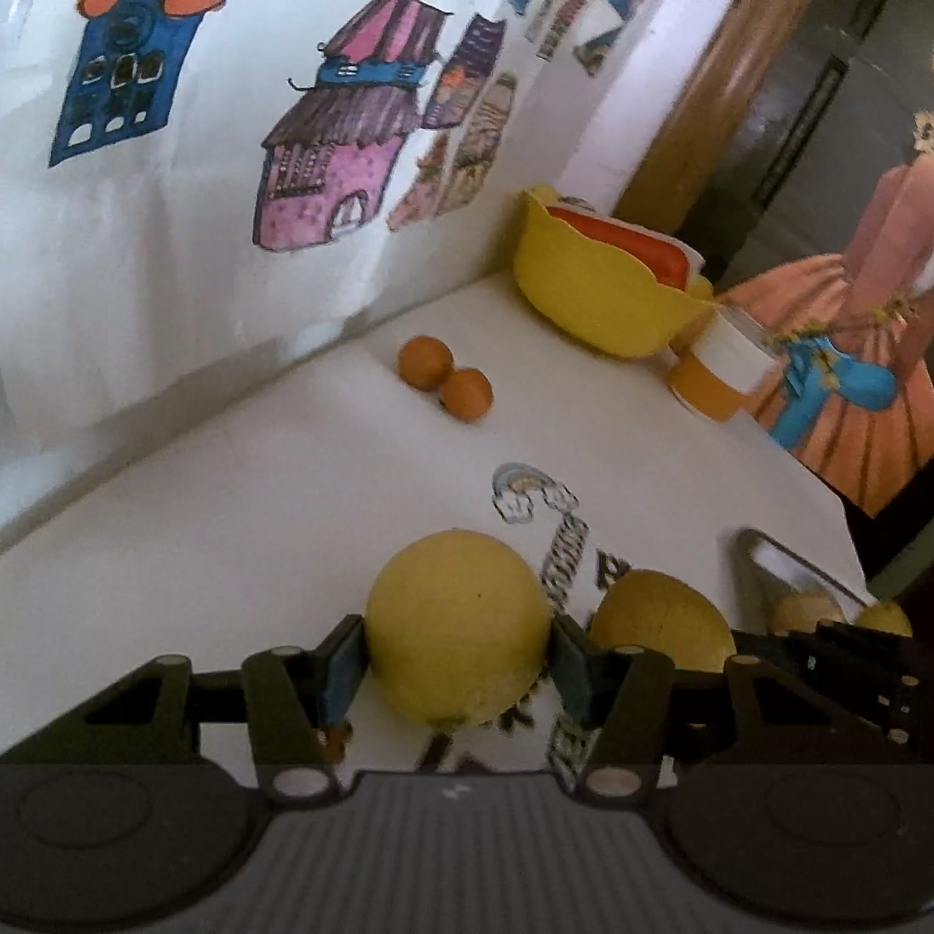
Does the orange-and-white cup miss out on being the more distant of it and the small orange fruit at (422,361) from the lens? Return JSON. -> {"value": "no"}
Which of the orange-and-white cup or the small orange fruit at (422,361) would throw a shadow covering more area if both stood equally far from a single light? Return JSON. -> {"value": "the orange-and-white cup"}
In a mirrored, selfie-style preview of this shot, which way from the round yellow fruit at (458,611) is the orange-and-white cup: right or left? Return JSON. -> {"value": "left"}
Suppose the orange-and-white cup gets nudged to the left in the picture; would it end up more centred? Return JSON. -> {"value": "yes"}
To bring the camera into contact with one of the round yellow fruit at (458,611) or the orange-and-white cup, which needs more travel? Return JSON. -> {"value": "the orange-and-white cup"}
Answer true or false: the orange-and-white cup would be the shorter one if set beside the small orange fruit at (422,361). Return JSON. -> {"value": "false"}
